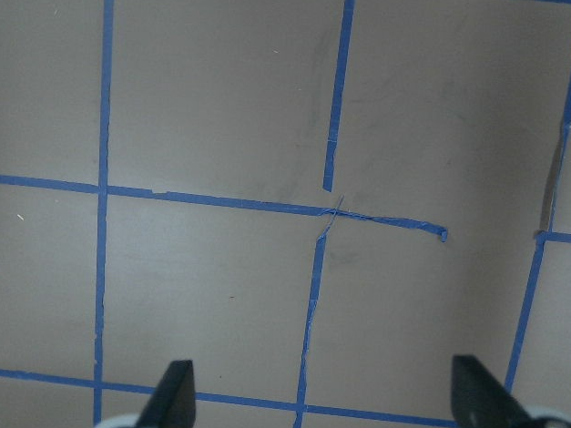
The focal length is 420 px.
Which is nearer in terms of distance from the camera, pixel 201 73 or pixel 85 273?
pixel 201 73

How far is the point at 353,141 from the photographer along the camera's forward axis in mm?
448

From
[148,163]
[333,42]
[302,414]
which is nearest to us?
[333,42]

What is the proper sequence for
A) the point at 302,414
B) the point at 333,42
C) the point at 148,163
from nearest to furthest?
the point at 333,42, the point at 148,163, the point at 302,414

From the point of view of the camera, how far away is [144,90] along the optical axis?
0.446 metres

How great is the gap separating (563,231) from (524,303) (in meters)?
0.090

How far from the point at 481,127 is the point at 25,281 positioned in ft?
1.762

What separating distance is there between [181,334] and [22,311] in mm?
192

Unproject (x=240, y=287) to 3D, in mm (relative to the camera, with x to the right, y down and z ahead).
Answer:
(-51, 84, 484)

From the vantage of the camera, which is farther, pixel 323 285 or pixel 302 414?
pixel 302 414

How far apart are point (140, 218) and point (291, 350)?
0.755 ft

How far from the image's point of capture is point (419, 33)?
1.397 ft

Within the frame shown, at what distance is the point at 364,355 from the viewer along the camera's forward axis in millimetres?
493

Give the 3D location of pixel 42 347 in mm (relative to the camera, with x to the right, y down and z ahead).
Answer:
(-293, 161, 510)

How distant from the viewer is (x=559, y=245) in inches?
18.09

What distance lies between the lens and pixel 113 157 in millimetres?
462

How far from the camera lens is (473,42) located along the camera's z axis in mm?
425

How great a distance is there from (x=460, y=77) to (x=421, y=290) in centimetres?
23.1

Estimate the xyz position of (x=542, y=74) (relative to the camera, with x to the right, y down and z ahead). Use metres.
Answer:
(0.262, -0.143, 0.428)

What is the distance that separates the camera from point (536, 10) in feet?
1.369

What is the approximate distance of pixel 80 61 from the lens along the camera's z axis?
443mm

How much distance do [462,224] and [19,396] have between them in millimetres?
569

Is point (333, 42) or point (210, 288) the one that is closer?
point (333, 42)
